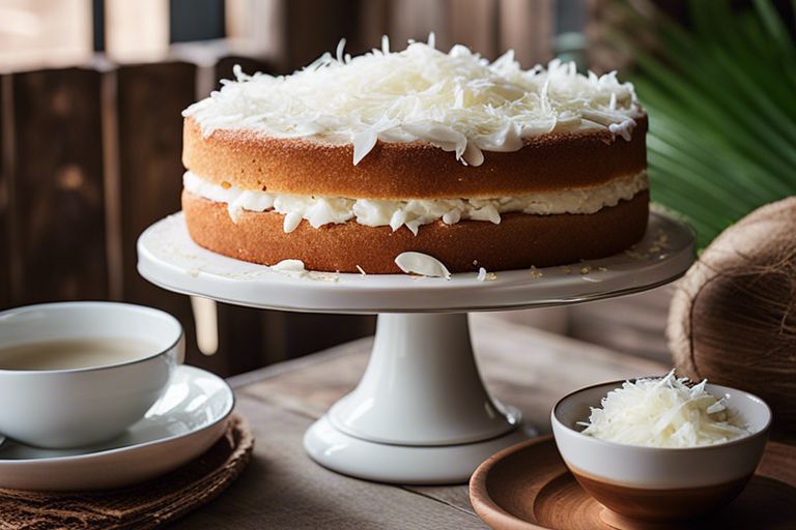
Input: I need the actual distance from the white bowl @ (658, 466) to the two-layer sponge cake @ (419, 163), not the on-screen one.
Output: Roughly 7.4 inches.
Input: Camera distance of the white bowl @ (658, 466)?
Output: I'd say 28.6 inches.
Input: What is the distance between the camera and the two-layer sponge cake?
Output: I'd estimate 31.7 inches.
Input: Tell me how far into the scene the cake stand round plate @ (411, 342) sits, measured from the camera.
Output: 35.5 inches from the camera.
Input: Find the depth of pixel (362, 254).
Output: 32.2 inches, roughly.
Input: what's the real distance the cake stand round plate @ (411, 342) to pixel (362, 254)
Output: My estimate is 3.9 inches.
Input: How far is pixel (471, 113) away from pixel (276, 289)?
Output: My estimate is 5.1 inches.
